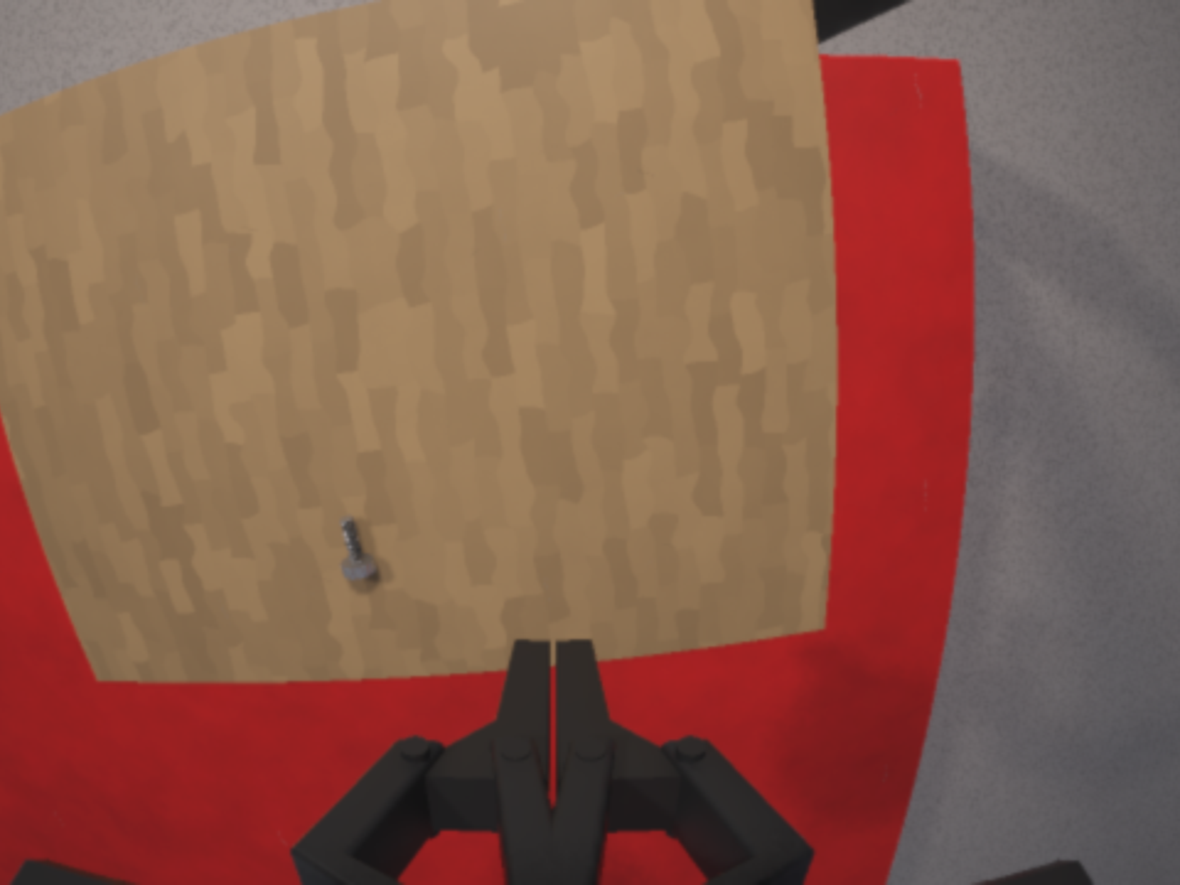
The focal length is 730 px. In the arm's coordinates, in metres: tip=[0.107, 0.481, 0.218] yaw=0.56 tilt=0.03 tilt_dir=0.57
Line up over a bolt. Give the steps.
Bolt: at (355, 556)
Spot straight below the gripper: (542, 419)
Error right in the image ≈ -0.079 m
Error up in the image ≈ -0.056 m
Image right, in the arm's axes = (cos(yaw), sin(yaw)) = (cos(0.56), sin(0.56)) = (0.847, 0.531)
Image up, in the arm's axes = (-sin(yaw), cos(yaw)) = (-0.531, 0.847)
Move = error right × image right + error up × image up = -0.079 × (0.847, 0.531) + (-0.056) × (-0.531, 0.847) = (-0.037, -0.089) m
Goal = tip + move = (0.107, 0.481) + (-0.037, -0.089) = (0.070, 0.392) m
Distance to move = √((-0.037)² + (-0.089)²) = 0.096 m
Already lined up (within 0.02 m)? 0.096 ≥ 0.02, so no
